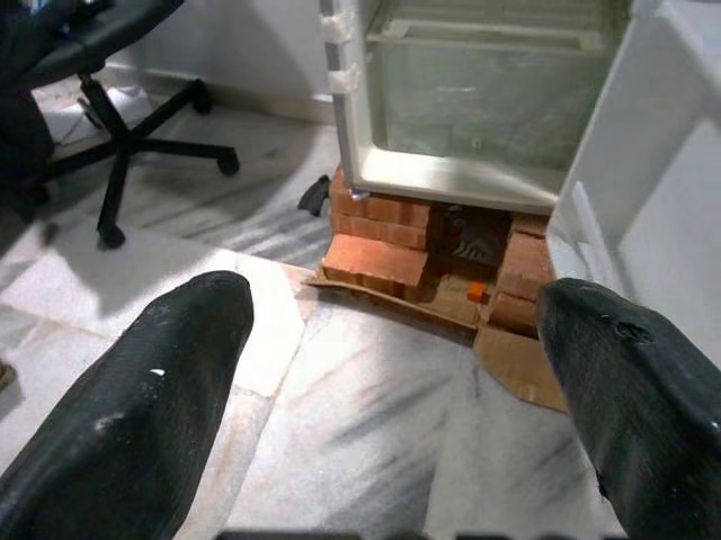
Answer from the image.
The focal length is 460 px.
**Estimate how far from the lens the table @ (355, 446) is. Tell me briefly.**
I'd need a view that shows the table, and this one doesn't.

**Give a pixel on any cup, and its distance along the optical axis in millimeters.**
I don't see any cup in this image.

